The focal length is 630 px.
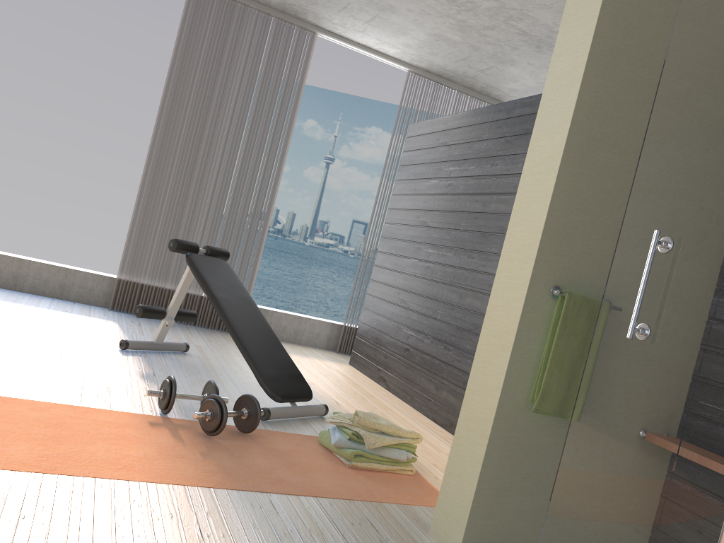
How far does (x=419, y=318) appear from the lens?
4.51 meters

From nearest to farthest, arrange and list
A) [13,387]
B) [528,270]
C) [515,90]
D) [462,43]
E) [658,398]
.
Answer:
[658,398]
[528,270]
[13,387]
[462,43]
[515,90]

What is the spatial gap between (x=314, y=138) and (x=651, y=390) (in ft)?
114

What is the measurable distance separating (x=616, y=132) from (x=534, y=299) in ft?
2.16

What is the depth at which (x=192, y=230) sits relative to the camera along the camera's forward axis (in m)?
5.26

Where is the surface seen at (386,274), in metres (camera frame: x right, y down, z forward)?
(0.20, 0.03, 5.16)

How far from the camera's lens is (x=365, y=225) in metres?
34.8

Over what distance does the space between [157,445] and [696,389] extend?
6.18 ft

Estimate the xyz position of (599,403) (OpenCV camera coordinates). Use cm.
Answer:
(67, 37, 177)

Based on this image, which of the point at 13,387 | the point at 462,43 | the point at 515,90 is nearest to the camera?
the point at 13,387

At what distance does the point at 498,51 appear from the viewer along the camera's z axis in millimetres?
4961

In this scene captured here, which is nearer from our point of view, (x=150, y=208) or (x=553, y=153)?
(x=553, y=153)

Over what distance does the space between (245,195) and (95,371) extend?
8.16 ft

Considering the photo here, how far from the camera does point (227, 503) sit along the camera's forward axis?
208 centimetres

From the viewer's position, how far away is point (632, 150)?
2225mm

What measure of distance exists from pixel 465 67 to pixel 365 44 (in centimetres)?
91

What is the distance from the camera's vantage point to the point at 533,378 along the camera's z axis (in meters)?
2.17

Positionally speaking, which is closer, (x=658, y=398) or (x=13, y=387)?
(x=658, y=398)

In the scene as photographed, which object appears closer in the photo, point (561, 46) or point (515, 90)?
point (561, 46)

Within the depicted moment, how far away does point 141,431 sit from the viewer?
2.54 metres

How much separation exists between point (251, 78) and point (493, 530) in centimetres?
426

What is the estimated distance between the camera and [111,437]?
2395 mm

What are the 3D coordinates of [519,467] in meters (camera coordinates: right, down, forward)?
(0.55, 0.69, 2.19)
